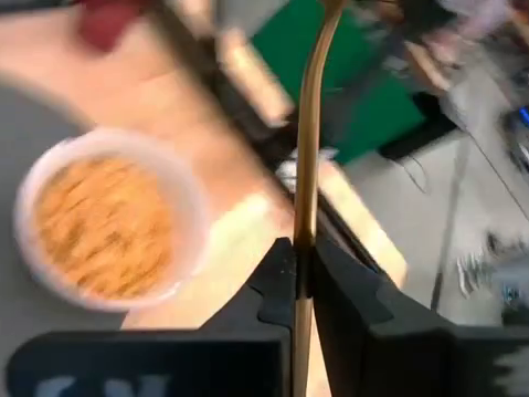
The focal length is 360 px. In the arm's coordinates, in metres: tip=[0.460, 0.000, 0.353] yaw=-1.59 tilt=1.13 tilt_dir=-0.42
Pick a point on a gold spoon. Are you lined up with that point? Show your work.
Gold spoon: at (304, 131)
Going straight down, the gripper lands at: (33, 385)
Offset right in the image ~ -0.010 m, after correcting for the viewing angle (in raw pixels, the point is right of the landing spot)
Offset up in the image ~ 0.036 m
Image right, in the arm's axes = (cos(yaw), sin(yaw)) = (cos(-1.59), sin(-1.59)) = (-0.019, -1.000)
Image up, in the arm's axes = (-sin(yaw), cos(yaw)) = (1.000, -0.019)
Move = offset right * image right + offset up * image up = -0.010 * (-0.019, -1.000) + 0.036 * (1.000, -0.019) = (0.036, 0.009) m
Target = tip + move = (0.460, 0.000) + (0.036, 0.009) = (0.496, 0.009) m
Length of the move = sqrt(0.036**2 + 0.009**2) = 0.037 m
Lined up (within 0.02 m)? 0.037 >= 0.02, so no
